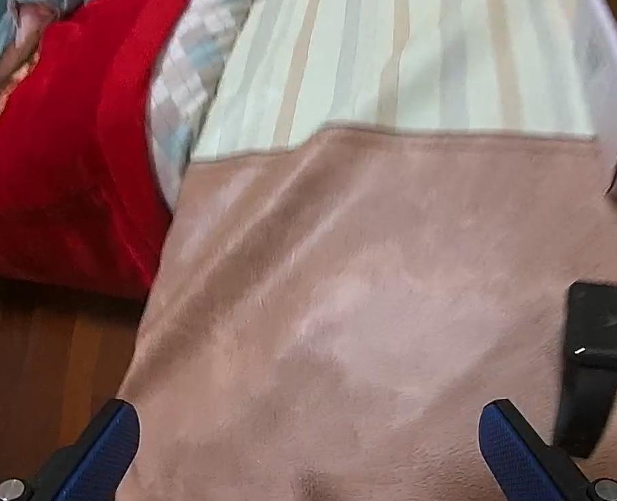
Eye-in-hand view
- Compare the depth of pixel column 580, row 415 and pixel column 58, row 312; which is closer to the camera?
- Pixel column 580, row 415
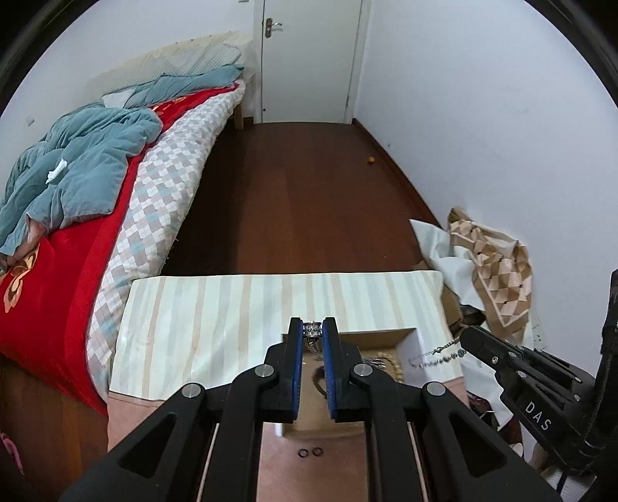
- Compare the depth of pixel column 498, row 217 and pixel column 238, row 208; which is closer to the camera?
- Pixel column 498, row 217
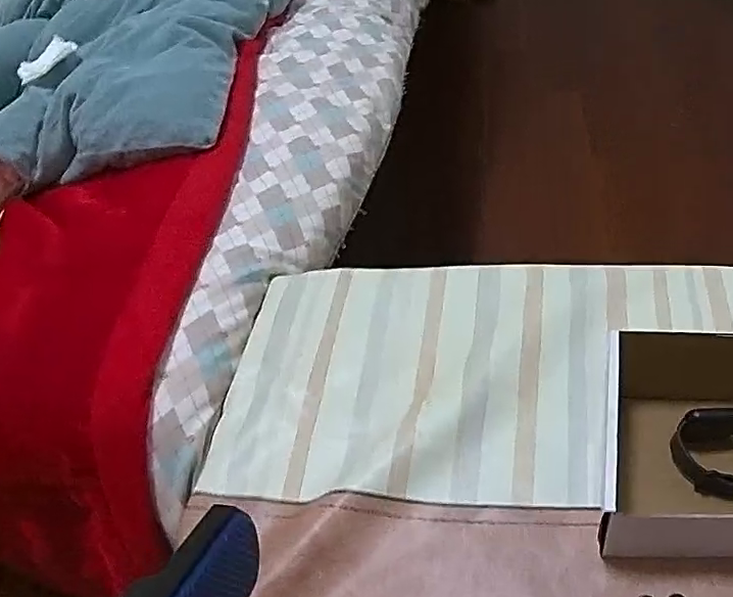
- Compare the depth of pixel column 633, row 320 and pixel column 699, row 16; which is closer to the camera?
- Pixel column 633, row 320
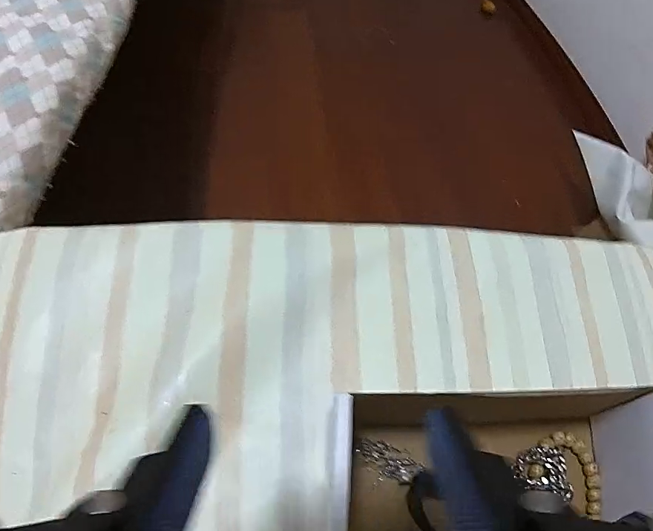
- Compare the depth of pixel column 481, row 356 and pixel column 231, row 79; which is closer to the camera?
- Pixel column 481, row 356
